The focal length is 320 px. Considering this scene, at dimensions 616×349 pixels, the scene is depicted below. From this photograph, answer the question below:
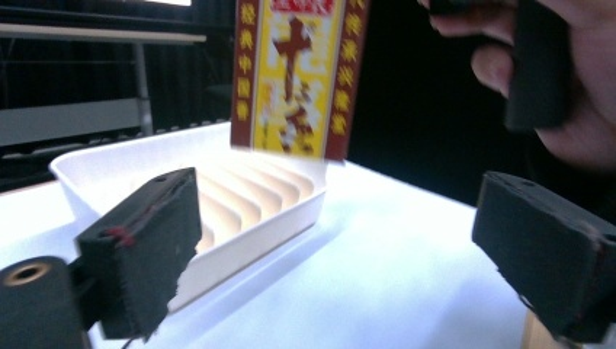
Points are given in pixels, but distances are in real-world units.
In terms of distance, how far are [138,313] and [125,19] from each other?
1.208 m

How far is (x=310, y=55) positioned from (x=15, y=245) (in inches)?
13.01

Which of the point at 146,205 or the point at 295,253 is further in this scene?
the point at 295,253

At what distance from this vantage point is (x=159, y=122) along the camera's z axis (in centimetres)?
224.1

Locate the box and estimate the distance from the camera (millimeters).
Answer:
(297, 76), 145 millimeters

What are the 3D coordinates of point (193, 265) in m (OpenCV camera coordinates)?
(-0.082, 0.066, 0.228)

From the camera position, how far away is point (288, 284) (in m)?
0.282

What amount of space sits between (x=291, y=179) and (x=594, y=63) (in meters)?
0.265

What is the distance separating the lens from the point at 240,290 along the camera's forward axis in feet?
0.885

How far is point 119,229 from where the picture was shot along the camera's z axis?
0.063 m

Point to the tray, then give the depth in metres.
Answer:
[144, 163], 0.312 metres

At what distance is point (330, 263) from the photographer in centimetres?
31.3

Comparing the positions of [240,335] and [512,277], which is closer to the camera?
[512,277]

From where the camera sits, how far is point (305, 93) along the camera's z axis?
5.79 inches

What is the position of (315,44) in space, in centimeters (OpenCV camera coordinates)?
(0.4, -5.8, 13.9)

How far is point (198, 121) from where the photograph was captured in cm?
240.6

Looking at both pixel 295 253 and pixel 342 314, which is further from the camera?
pixel 295 253

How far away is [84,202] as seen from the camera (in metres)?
0.209

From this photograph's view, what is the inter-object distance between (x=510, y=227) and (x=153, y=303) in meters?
0.089
